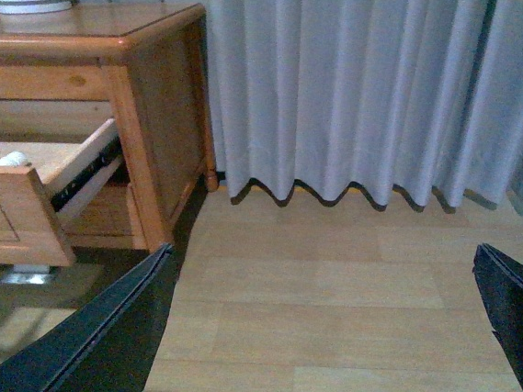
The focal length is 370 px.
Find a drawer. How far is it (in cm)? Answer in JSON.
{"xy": [32, 86], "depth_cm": 53.9}
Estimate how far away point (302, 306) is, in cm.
74.0
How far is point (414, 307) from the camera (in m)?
0.740
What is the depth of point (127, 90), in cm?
51.9
